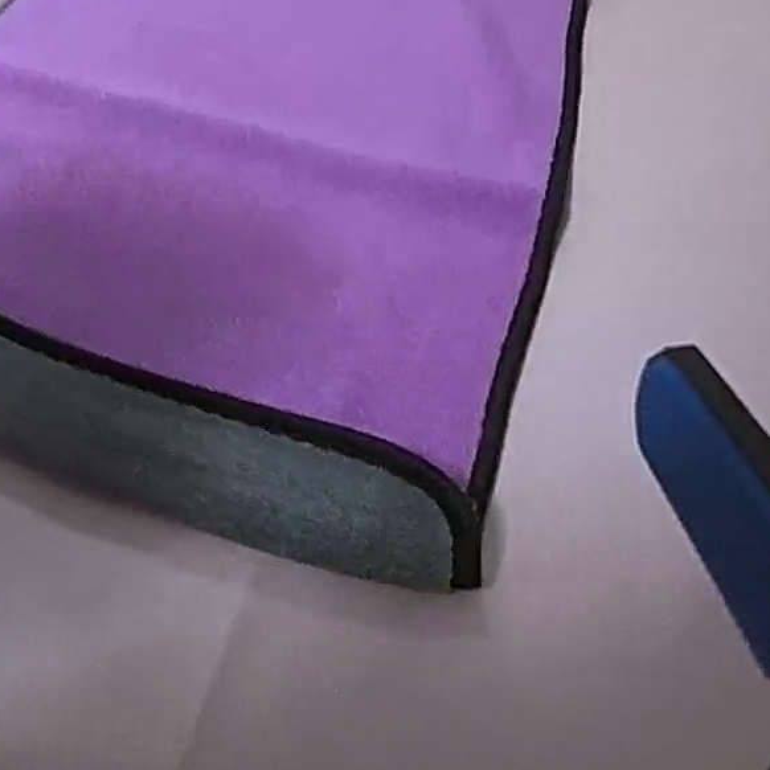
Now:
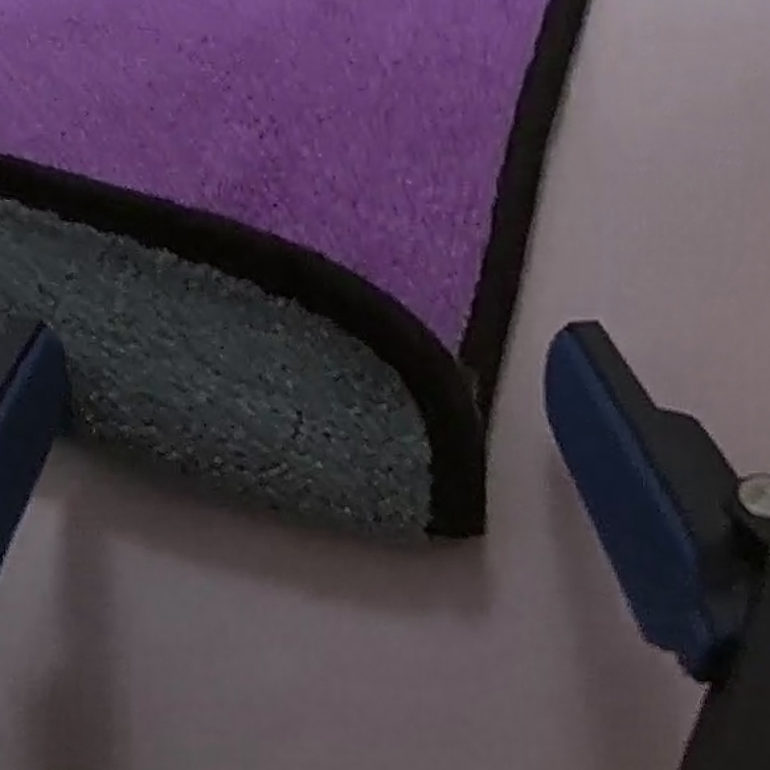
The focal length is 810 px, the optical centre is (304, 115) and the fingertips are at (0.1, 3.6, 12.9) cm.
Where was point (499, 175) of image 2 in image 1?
[486, 402]
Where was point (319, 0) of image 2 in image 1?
[384, 301]
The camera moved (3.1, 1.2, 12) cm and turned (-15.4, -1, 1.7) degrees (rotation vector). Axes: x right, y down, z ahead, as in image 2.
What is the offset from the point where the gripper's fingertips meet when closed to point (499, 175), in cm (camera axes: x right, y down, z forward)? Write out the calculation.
In image 1: (486, 402)
Lens distortion: too large to triangulate
Estimated depth ~ 14.7 cm
Right of the camera = (x - centre x) * depth / focal length = (499 - 304) * 14.7 / 810 = 3.5 cm
Down from the camera = (y - centre y) * depth / focal length = (175 - 115) * 14.7 / 810 = 1.1 cm
From the fingertips = (right, down, depth) - fingertips = (3.5, 1.1, 14.7) - (0.1, 3.6, 12.9) = (3.4, -2.5, 1.8) cm
If I closed now, would that point be between the fingertips? no
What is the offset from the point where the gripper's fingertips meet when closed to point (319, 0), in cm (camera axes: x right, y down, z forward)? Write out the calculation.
In image 1: (384, 301)
Lens distortion: small
With the camera's turn undone = (384, 301) rotated by (15.4, 1, -1.7) degrees = (398, 78)
Parallax in x = 398 - 319 = 79 px
Pixels from centre = 398 - 304 = 94 px
Depth = (focal length * move right - pixels from centre * move ahead) / parallax = (810 * 3.1 - 94 * 12) / 79 = (2511 - 1128) / 79 = 1383 / 79 = 17.5 cm
Right of the camera = (x - centre x) * depth / focal length = (319 - 304) * 17.5 / 810 = 0.3 cm
Down from the camera = (y - centre y) * depth / focal length = (0 - 115) * 17.5 / 810 = -2.5 cm
From the fingertips = (right, down, depth) - fingertips = (0.3, -2.5, 17.5) - (0.1, 3.6, 12.9) = (0.2, -6.1, 4.6) cm
If I closed now, would that point be between the fingertips? no
